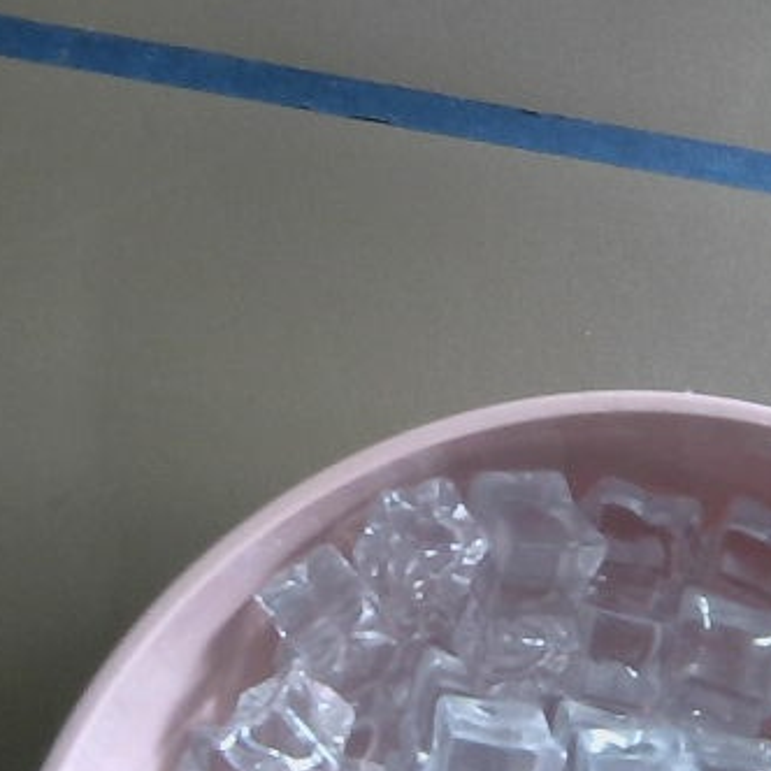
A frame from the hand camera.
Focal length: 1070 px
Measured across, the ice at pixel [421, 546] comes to 0.025 m.
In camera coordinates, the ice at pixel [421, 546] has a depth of 0.213 m.
